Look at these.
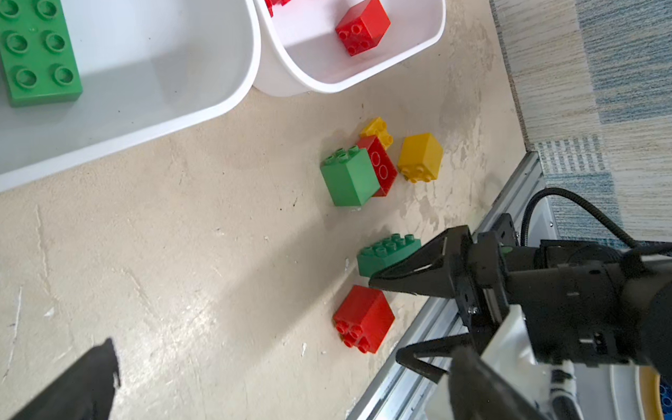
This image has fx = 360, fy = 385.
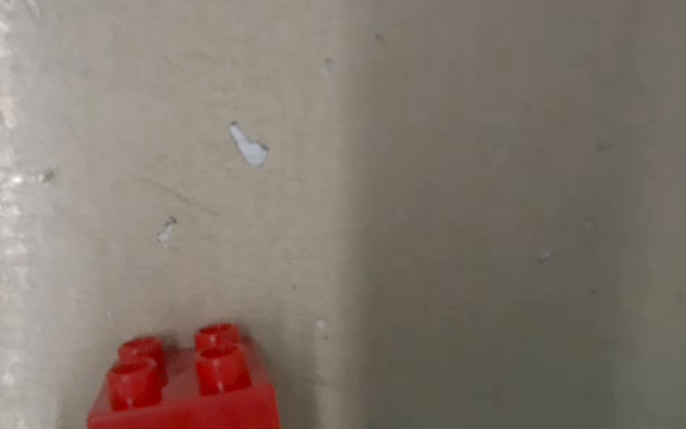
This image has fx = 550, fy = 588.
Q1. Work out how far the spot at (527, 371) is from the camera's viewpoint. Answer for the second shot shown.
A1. 5.4 inches

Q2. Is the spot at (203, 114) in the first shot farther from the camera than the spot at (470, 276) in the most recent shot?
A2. yes

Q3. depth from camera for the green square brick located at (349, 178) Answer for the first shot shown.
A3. 12.3 inches

